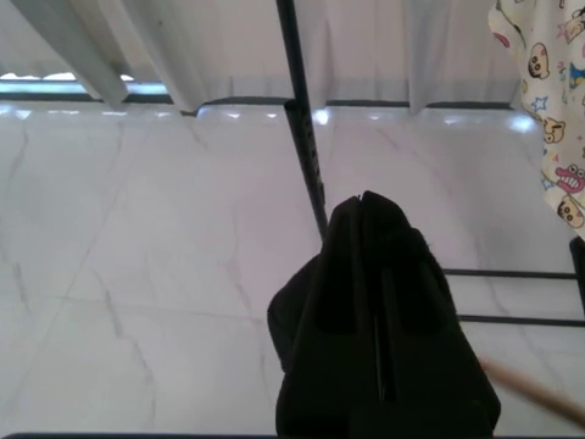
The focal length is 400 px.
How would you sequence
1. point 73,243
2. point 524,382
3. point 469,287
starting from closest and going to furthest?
point 524,382
point 469,287
point 73,243

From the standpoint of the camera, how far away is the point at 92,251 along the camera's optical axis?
1.38m

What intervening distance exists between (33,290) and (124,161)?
539mm

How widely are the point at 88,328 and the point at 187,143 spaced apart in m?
0.73

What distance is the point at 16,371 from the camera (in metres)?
1.21

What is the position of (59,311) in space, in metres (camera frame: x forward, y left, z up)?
(1.283, 0.717, -0.286)

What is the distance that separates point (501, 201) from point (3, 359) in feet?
5.24

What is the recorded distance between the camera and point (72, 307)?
1280 millimetres

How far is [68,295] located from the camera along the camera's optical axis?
1305 millimetres

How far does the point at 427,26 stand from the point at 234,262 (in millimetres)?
967

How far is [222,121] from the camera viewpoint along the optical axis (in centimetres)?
159.3

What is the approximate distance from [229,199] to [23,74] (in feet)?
3.80

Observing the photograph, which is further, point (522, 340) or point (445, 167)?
point (445, 167)

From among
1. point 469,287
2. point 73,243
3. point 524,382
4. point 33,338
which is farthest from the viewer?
point 73,243

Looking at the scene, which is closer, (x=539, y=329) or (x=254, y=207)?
(x=539, y=329)

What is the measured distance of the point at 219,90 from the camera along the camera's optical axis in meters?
1.60

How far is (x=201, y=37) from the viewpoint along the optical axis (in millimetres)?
1417

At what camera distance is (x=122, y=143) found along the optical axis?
5.280 feet

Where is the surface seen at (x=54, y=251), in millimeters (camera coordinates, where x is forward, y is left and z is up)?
(1399, 797, -110)

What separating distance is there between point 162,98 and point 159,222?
579 millimetres

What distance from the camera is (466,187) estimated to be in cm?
127.1

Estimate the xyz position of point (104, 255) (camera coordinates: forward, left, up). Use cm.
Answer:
(136.0, 61.6, -12.0)

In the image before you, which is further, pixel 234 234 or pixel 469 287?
pixel 234 234
